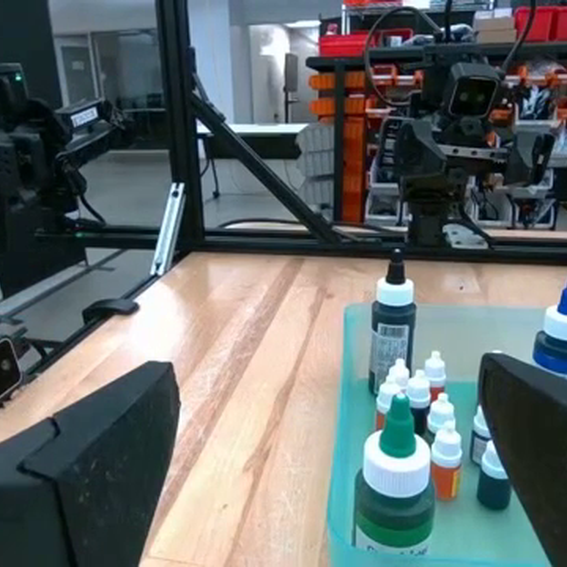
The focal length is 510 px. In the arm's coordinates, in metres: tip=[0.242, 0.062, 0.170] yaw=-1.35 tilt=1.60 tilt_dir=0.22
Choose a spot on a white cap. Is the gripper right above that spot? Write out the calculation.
White cap: pixel (443, 410)
Where the gripper would land: below the image
Gap right in the image: about 0.088 m
Gap up in the image: about 0.186 m
Image right, in the arm's axes = (cos(yaw), sin(yaw)) = (cos(-1.35), sin(-1.35)) = (0.219, -0.976)
Image up, in the arm's axes = (-sin(yaw), cos(yaw)) = (0.976, 0.219)
Move = gap right * image right + gap up * image up = 0.088 * (0.219, -0.976) + 0.186 * (0.976, 0.219) = (0.201, -0.045) m
New position = tip + move = (0.242, 0.062) + (0.201, -0.045) = (0.443, 0.017) m
Length of the move = sqrt(0.201^2 + (-0.045)^2) = 0.206 m
Lined up (within 0.02 m)? 0.206 >= 0.02, so no
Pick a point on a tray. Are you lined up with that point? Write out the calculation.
Tray: pixel (481, 536)
Where the gripper would land: below the image
Gap right in the image: about 0.094 m
Gap up in the image: about 0.126 m
Image right, in the arm's axes = (cos(yaw), sin(yaw)) = (cos(-1.35), sin(-1.35)) = (0.219, -0.976)
Image up, in the arm's axes = (-sin(yaw), cos(yaw)) = (0.976, 0.219)
Move = gap right * image right + gap up * image up = 0.094 * (0.219, -0.976) + 0.126 * (0.976, 0.219) = (0.144, -0.064) m
New position = tip + move = (0.242, 0.062) + (0.144, -0.064) = (0.386, -0.002) m
Length of the move = sqrt(0.144^2 + (-0.064)^2) = 0.158 m
Lined up (within 0.02 m)? 0.158 >= 0.02, so no
